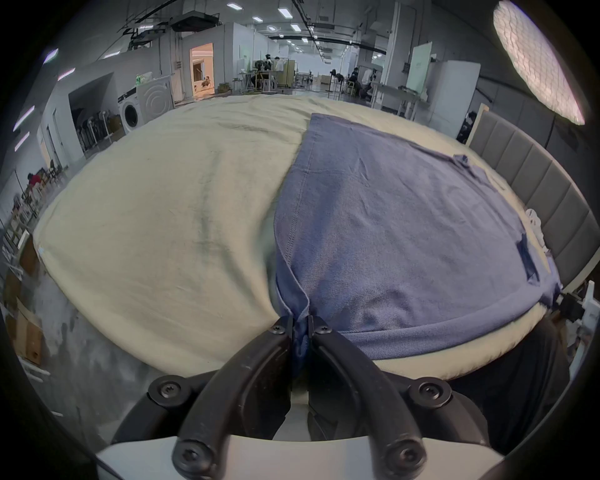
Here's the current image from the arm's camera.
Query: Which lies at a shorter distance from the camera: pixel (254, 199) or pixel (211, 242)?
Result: pixel (211, 242)
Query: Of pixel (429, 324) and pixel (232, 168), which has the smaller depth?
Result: pixel (429, 324)
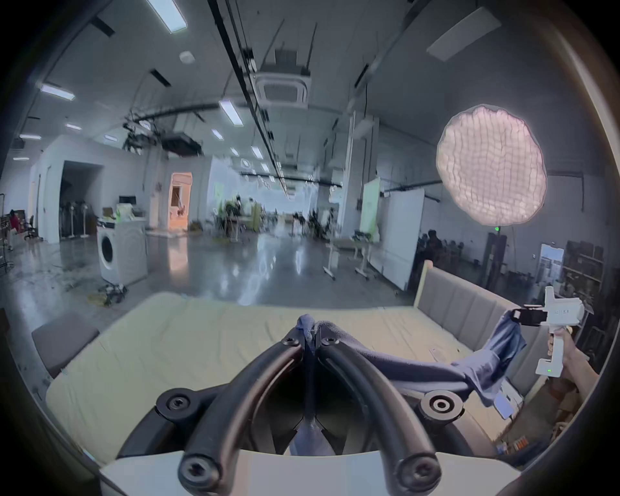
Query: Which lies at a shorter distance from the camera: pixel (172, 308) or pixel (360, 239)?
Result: pixel (172, 308)
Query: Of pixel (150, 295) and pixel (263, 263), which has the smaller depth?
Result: pixel (150, 295)
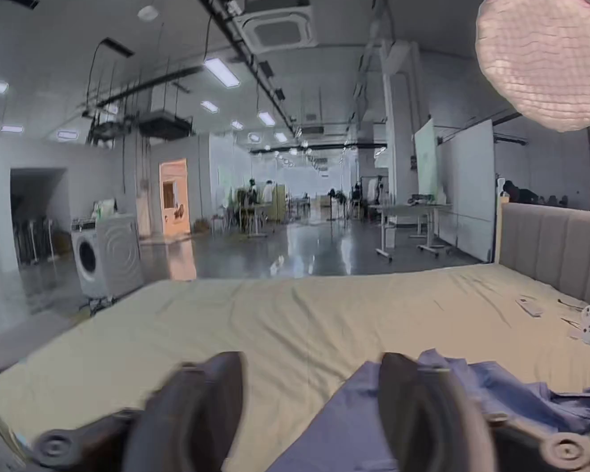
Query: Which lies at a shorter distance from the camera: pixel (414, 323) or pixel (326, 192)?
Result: pixel (414, 323)
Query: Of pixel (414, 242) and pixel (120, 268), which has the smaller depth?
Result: pixel (120, 268)
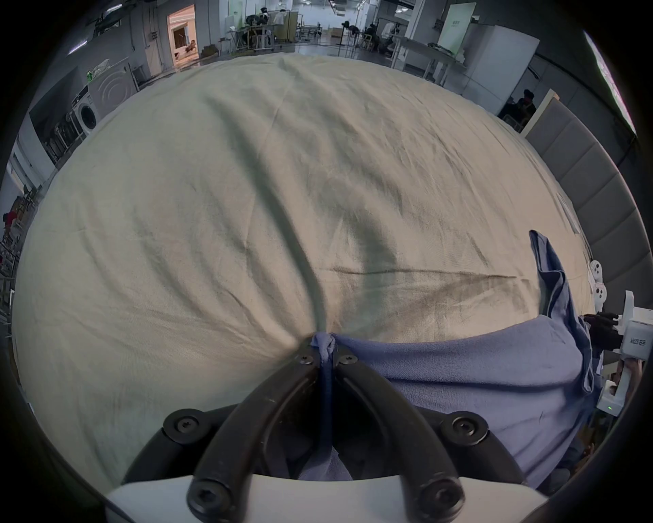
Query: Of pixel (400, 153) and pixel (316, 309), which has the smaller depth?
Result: pixel (316, 309)
